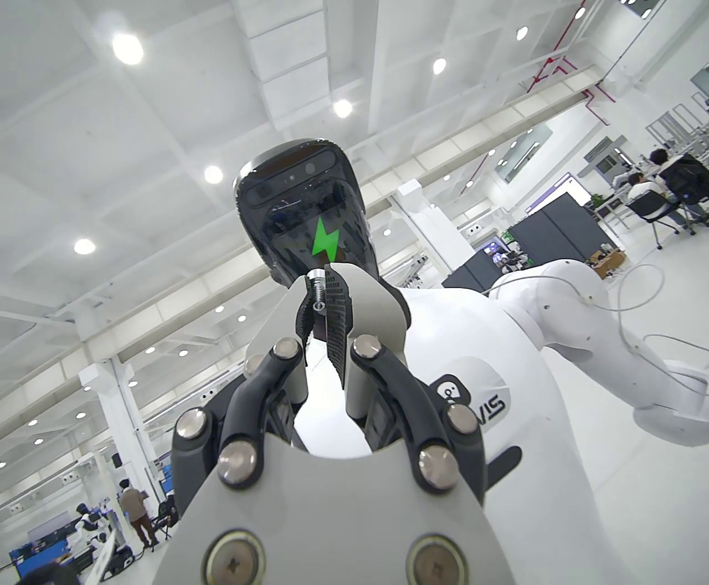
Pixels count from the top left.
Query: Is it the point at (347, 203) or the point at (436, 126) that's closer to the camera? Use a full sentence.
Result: Between the point at (436, 126) and the point at (347, 203), the nearer to the camera turns out to be the point at (347, 203).
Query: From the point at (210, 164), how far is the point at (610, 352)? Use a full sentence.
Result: The estimated distance from the point at (610, 352) to the point at (210, 164) is 4.48 meters.
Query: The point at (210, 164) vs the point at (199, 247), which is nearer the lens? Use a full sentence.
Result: Out of the point at (210, 164) and the point at (199, 247), closest to the camera is the point at (210, 164).
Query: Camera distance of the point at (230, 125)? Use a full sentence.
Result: The camera is separated from the point at (230, 125) by 3.56 meters.
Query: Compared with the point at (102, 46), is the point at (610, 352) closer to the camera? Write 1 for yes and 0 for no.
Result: 1
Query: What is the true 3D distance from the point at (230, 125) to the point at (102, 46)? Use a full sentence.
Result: The point at (230, 125) and the point at (102, 46) sit about 1.50 meters from each other.
